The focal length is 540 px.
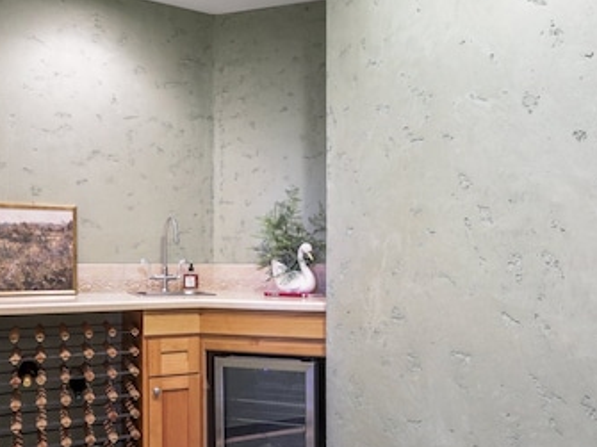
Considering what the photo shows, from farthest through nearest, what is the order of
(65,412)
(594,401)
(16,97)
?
1. (16,97)
2. (65,412)
3. (594,401)

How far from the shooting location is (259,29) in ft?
10.8

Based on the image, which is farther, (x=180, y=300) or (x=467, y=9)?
(x=180, y=300)

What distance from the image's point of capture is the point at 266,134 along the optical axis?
127 inches

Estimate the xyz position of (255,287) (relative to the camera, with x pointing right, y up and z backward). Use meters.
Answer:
(-0.25, -0.39, -3.22)

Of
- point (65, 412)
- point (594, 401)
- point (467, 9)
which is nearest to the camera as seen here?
point (594, 401)

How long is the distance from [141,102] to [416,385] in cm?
227

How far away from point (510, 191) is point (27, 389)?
7.87ft

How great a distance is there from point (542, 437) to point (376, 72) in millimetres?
1314

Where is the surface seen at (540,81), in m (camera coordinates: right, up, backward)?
(0.58, 0.34, -1.29)

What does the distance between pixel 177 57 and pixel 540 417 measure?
279 centimetres

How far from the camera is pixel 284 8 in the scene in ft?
10.7

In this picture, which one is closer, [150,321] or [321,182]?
[150,321]

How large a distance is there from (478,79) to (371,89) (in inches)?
22.1

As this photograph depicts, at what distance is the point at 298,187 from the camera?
10.4 ft

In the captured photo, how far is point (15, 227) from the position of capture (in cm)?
284

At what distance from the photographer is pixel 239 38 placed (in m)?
3.32

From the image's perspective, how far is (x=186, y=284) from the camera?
119 inches

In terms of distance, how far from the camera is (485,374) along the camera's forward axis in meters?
1.42

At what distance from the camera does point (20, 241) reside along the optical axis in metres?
2.84

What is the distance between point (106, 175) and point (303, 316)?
1.46 m

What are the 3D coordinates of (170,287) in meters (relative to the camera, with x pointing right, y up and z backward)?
(-0.74, -0.38, -3.14)

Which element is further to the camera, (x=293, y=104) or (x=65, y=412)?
(x=293, y=104)
